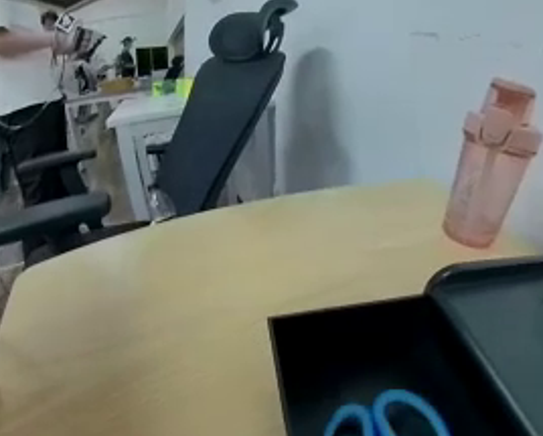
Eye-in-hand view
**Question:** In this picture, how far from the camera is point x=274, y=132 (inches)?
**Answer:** It's roughly 53.1in from the lens.

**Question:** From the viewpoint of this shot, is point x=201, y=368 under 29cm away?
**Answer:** Yes

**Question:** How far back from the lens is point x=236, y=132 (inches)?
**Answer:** 28.4in from the camera.

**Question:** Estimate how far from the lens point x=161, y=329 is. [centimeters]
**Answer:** It's 24.5cm away.

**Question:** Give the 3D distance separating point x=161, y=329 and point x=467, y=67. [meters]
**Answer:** About 0.538m, straight-line.

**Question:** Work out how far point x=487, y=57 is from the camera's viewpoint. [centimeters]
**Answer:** The depth is 38.6cm.

